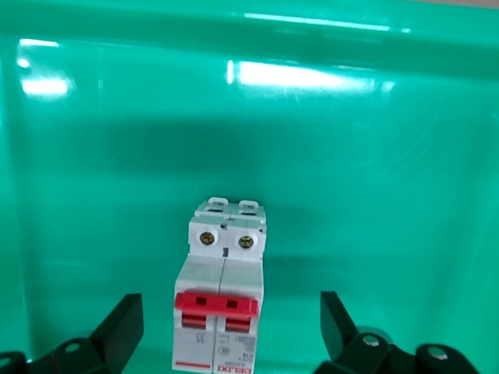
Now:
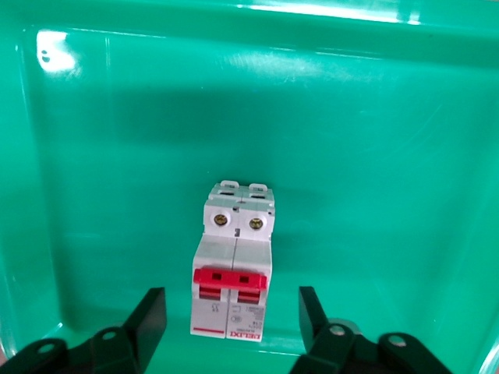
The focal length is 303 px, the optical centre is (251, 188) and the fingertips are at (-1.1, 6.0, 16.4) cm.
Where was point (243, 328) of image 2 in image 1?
[232, 361]
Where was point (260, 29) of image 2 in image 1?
[253, 40]
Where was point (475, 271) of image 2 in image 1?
[483, 294]
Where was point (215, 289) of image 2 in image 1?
[200, 316]
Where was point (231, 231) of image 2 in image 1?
[218, 250]
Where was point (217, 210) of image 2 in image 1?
[203, 228]
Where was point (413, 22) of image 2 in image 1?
[406, 30]
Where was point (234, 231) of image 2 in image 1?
[222, 251]
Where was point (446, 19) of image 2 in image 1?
[439, 27]
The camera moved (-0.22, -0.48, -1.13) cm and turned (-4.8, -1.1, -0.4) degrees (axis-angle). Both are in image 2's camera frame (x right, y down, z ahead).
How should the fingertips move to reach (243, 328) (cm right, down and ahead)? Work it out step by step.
Match in image 1: (232, 361)
Lens distortion: small
With the camera's turn undone = (232, 361) rotated by (4.8, 1.1, 0.4) degrees = (237, 329)
Parallax in x = 237 − 243 = -6 px, too small to triangulate
Estimated depth ≈ 14.5 cm
Right of the camera = (x − centre x) × depth / focal length = (243 − 251) × 14.5 / 303 = -0.4 cm
Down from the camera = (y − centre y) × depth / focal length = (328 − 188) × 14.5 / 303 = 6.7 cm
From the fingertips = (right, down, depth) − fingertips = (-0.4, 6.7, 14.5) − (-1.1, 6.0, 16.4) = (0.7, 0.7, -1.9) cm
Between the fingers? yes
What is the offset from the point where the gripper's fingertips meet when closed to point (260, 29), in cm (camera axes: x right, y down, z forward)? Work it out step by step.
Match in image 1: (253, 40)
Lens distortion: small
With the camera's turn undone = (253, 40) rotated by (4.8, 1.1, 0.4) degrees = (260, 7)
Parallax in y = 7 − 29 = -22 px
Pixels from centre = 7 − 188 = -181 px
Depth = (focal length × move down − pixels from centre × move ahead) / parallax = (303 × (-0.48) − (-181) × (-1.13)) / (-22) = (-145.44 − 204.53) / (-22) = -349.97 / (-22) = 15.9 cm
Right of the camera = (x − centre x) × depth / focal length = (260 − 251) × 15.9 / 303 = 0.5 cm
Down from the camera = (y − centre y) × depth / focal length = (29 − 188) × 15.9 / 303 = -8.3 cm
From the fingertips = (right, down, depth) − fingertips = (0.5, -8.3, 15.9) − (-1.1, 6.0, 16.4) = (1.6, -14.3, -0.5) cm
Between the fingers? no
